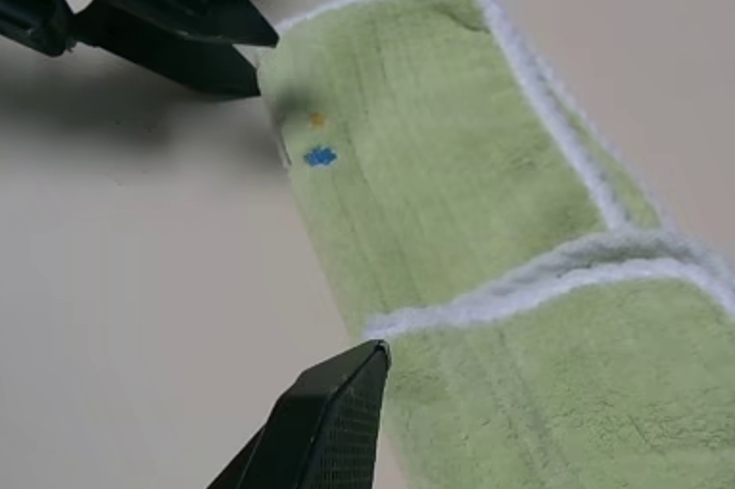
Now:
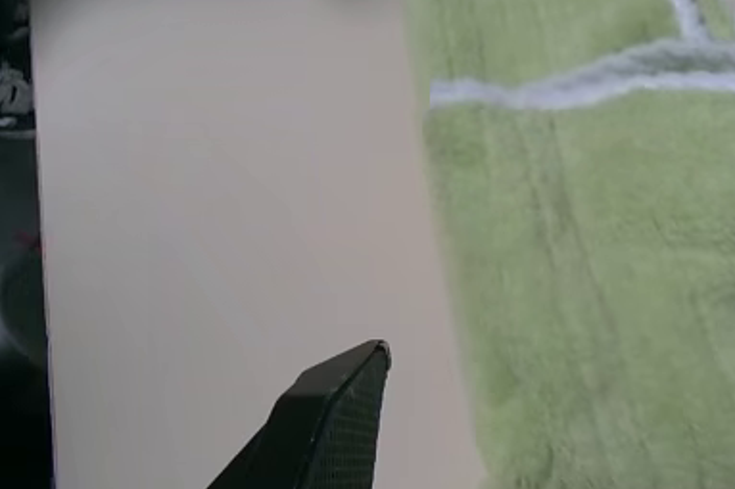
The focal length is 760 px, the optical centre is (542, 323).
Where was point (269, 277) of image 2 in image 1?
[168, 423]
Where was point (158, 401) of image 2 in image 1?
out of view
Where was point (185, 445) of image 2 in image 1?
out of view
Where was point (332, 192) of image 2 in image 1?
[238, 333]
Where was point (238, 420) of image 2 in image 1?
out of view
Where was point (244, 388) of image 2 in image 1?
out of view
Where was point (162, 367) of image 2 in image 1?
out of view
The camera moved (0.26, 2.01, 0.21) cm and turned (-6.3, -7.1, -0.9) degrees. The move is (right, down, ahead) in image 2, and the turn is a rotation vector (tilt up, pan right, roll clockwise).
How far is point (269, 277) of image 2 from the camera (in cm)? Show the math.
Same point in image 1: (168, 423)
Lens distortion: small
Corrected for the turn = (168, 423) rotated by (6.3, 7.1, 0.9) degrees = (280, 331)
Shift in y = 331 − 277 = 54 px
Pixels from centre = 331 − 323 = 8 px
Depth = (focal length × move down − pixels from centre × move ahead) / shift = (760 × 2.01 − 8 × 0.21) / 54 = (1527.6 − 1.68) / 54 = 1525.92 / 54 = 28.3 cm
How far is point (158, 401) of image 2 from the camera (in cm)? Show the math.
Same point in image 1: out of view, so can't triangulate
Depth by eye ≈ 26.0 cm
